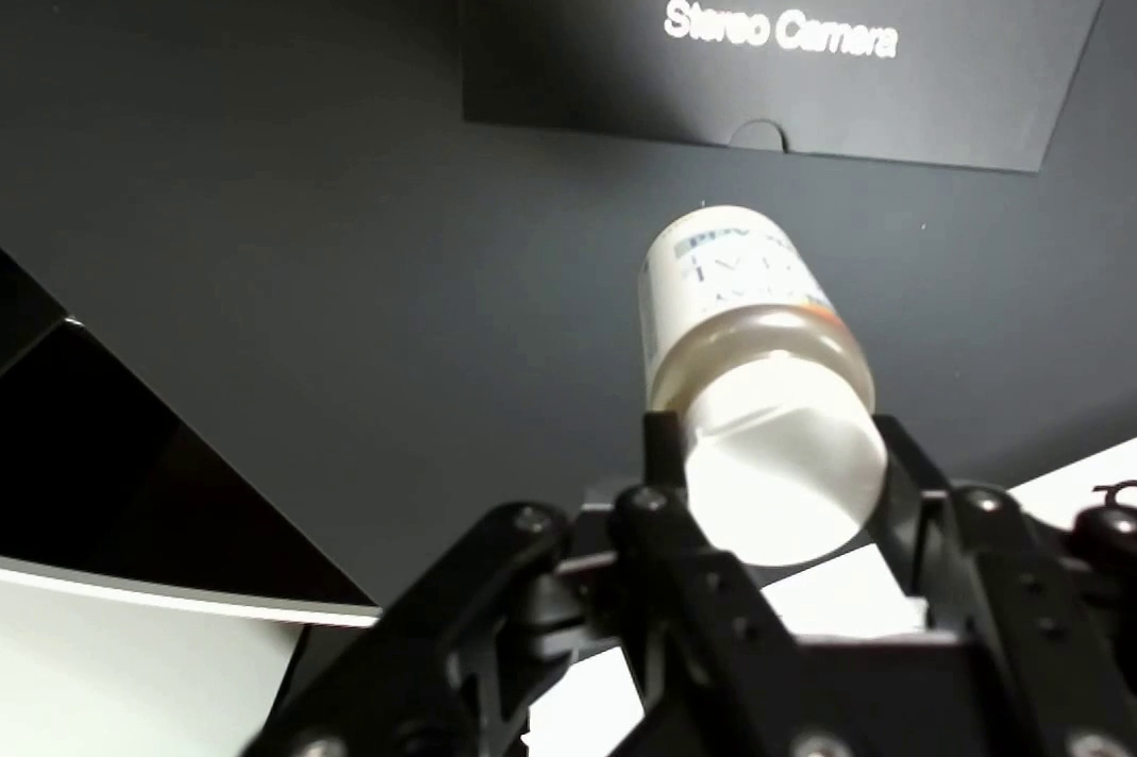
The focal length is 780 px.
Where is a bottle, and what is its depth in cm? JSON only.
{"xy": [754, 359], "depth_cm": 16.2}
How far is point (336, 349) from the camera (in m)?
0.414
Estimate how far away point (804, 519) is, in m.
0.157
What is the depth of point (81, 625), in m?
0.881
